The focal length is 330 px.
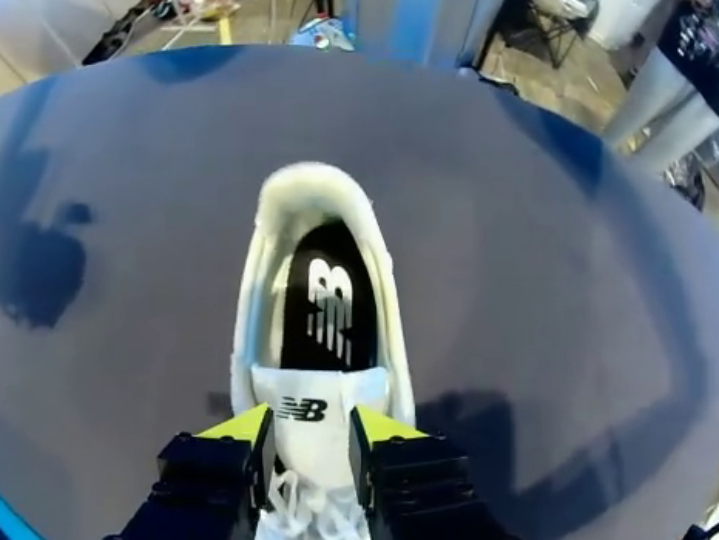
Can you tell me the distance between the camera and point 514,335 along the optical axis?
9.24 inches

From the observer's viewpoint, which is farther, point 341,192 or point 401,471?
point 341,192

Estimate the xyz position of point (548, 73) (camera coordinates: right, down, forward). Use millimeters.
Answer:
(1157, -1145, 1422)

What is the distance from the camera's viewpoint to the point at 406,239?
24.7 cm

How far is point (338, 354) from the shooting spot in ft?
0.57

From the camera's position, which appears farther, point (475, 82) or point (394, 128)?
point (475, 82)

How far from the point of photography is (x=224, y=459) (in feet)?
0.24

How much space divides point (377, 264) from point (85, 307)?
25.9 centimetres

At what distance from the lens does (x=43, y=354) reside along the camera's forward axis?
195 mm

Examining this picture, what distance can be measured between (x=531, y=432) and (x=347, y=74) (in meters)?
0.37

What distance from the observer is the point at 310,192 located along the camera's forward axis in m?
0.12

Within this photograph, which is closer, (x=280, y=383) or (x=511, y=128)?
(x=280, y=383)

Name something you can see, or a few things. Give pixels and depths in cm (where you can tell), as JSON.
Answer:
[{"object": "black insole", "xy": [327, 309], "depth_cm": 17.9}, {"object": "white tongue", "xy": [304, 434], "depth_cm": 11.1}, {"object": "shoe", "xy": [320, 235]}]

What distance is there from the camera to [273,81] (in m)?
0.28

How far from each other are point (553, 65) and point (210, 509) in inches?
90.76

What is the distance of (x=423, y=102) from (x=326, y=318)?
0.768 feet

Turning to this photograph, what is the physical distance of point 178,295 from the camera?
223 mm

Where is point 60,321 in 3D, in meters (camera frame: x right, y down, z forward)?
(-0.275, 0.046, 0.205)
